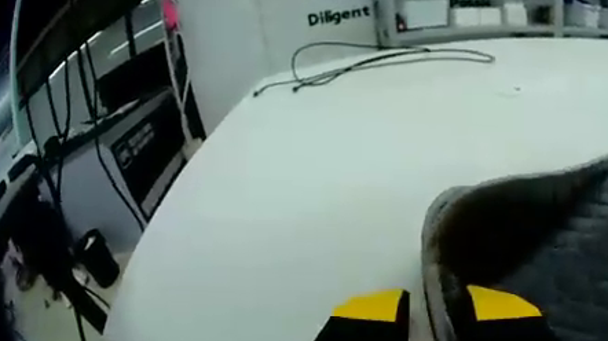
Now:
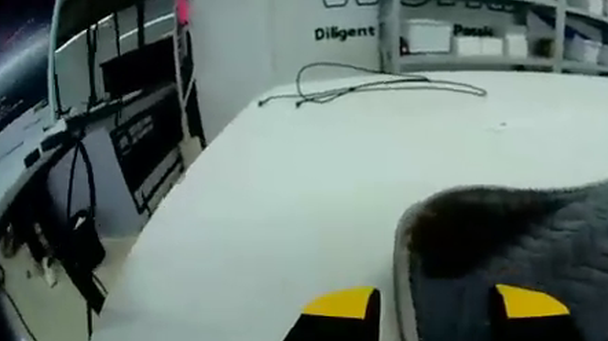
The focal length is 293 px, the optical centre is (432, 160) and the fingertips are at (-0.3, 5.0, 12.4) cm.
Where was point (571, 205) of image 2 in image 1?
out of view
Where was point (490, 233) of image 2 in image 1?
[536, 215]
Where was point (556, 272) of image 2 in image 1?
out of view
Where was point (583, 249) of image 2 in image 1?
out of view
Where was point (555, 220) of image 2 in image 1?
[602, 194]
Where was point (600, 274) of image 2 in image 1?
out of view
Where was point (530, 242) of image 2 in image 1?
[580, 222]
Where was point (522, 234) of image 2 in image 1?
[571, 213]
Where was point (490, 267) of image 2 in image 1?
[542, 256]
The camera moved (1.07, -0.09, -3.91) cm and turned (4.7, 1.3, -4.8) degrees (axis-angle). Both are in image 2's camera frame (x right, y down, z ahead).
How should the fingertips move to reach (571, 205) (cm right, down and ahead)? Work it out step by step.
Match in image 1: out of view, so can't triangulate
Depth by eye ≈ 22.1 cm
Right of the camera ≈ 11.5 cm
Down from the camera ≈ 3.7 cm
Offset = (right, down, depth) - fingertips = (11.5, 3.7, 22.1) - (-0.3, 5.0, 12.4) = (11.8, -1.3, 9.7) cm
Between the fingers? no
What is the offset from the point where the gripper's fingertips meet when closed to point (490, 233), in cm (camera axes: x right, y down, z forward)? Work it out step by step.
Match in image 1: (536, 215)
Lens distortion: too large to triangulate
Depth by eye ≈ 18.4 cm
Right of the camera ≈ 3.8 cm
Down from the camera ≈ 4.7 cm
Offset = (right, down, depth) - fingertips = (3.8, 4.7, 18.4) - (-0.3, 5.0, 12.4) = (4.1, -0.3, 6.0) cm
Between the fingers? no
